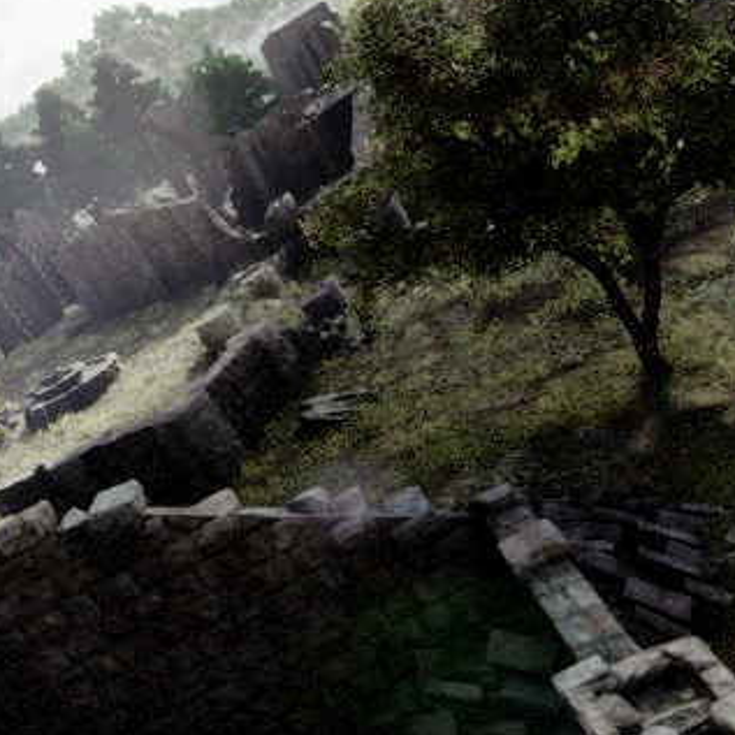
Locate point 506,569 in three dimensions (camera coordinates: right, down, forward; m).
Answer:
(1.98, 2.97, 11.10)

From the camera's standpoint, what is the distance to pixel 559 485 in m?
14.3

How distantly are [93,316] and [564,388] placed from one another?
35.0 meters

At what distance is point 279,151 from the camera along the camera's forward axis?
4678cm

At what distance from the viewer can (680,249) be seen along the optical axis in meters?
21.3

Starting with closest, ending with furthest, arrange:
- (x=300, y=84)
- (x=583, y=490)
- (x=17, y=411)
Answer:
(x=583, y=490)
(x=17, y=411)
(x=300, y=84)

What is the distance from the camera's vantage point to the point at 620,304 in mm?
16334

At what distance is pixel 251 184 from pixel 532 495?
1509 inches

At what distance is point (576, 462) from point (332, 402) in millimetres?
8383

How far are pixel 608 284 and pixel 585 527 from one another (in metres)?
6.28

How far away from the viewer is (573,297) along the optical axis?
21.5m

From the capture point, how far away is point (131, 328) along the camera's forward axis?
40.0m

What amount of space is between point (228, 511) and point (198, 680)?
8.96ft

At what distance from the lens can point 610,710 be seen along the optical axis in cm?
658

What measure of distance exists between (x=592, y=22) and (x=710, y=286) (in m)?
8.40

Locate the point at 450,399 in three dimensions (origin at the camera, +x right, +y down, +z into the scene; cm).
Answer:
(207, 87, 1974)

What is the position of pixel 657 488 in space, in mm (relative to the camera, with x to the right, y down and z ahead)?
(4861, 2082, 13293)

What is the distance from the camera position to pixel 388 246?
590 inches

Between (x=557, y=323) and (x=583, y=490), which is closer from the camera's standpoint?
(x=583, y=490)

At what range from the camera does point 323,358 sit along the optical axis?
1012 inches

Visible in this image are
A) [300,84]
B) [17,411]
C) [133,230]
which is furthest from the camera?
[300,84]

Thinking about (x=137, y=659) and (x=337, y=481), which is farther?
(x=337, y=481)

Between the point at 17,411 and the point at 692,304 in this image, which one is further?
the point at 17,411
